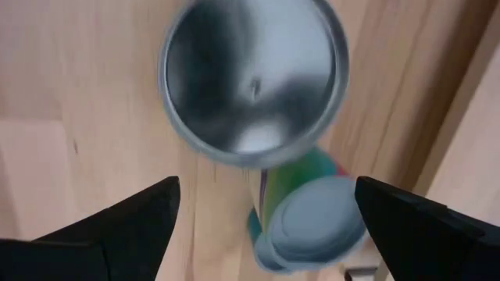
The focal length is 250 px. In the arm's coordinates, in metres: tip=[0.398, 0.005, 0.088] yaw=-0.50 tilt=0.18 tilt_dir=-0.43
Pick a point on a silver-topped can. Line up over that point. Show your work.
Silver-topped can: at (254, 78)
Where the gripper would land: (240, 123)
Offset right in the image ≈ -0.007 m, after correcting for the viewing angle (in raw pixels, the point is right of the landing spot)
Offset up in the image ≈ 0.044 m
Image right, in the arm's axes = (cos(yaw), sin(yaw)) = (cos(-0.50), sin(-0.50)) = (0.878, -0.479)
Image up, in the arm's axes = (-sin(yaw), cos(yaw)) = (0.479, 0.878)
Move = offset right · image right + offset up · image up = -0.007 · (0.878, -0.479) + 0.044 · (0.479, 0.878) = (0.015, 0.042) m
New position = tip + move = (0.398, 0.005) + (0.015, 0.042) = (0.413, 0.047) m
Distance to move = √(0.015² + 0.042²) = 0.045 m
Lined up already (within 0.02 m)? 0.045 ≥ 0.02, so no
